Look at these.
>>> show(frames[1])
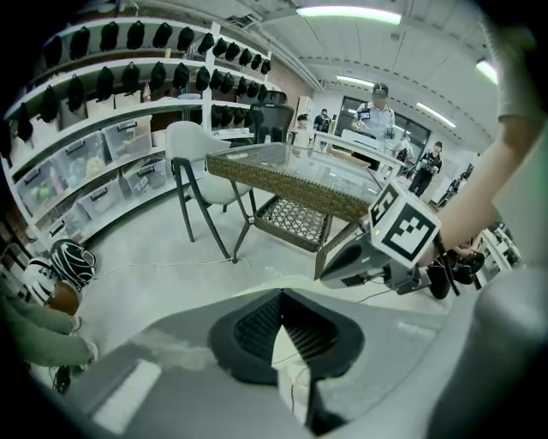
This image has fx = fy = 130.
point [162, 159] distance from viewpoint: 899mm
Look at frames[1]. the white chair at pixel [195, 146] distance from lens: 676mm
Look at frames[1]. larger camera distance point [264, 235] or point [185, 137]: Point [264, 235]
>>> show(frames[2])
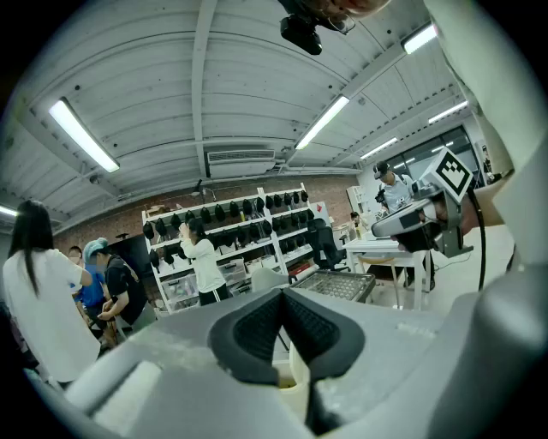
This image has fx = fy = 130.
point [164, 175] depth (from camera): 2004mm
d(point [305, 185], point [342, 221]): 1483mm
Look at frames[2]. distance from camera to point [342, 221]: 3449mm
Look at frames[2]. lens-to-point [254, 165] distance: 2275mm
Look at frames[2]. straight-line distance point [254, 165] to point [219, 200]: 974mm
